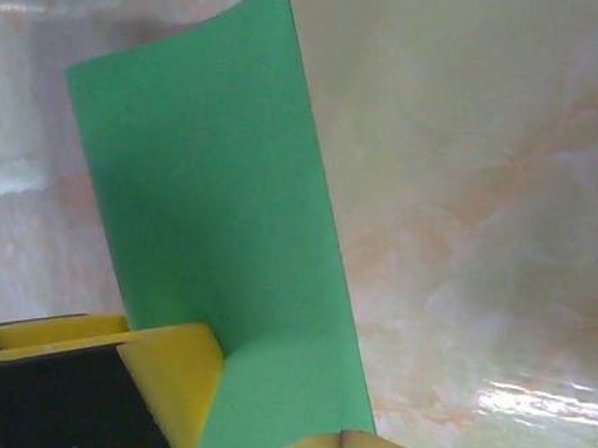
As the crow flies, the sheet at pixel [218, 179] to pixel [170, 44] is 43mm.
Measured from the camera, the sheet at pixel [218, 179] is 163mm away.
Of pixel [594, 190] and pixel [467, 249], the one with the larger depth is pixel [467, 249].
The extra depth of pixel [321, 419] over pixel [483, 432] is 41mm.
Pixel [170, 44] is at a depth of 166mm.
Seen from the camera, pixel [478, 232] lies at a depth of 103mm.
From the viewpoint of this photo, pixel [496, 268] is 101mm away.
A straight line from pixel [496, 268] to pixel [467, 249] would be 7mm long.
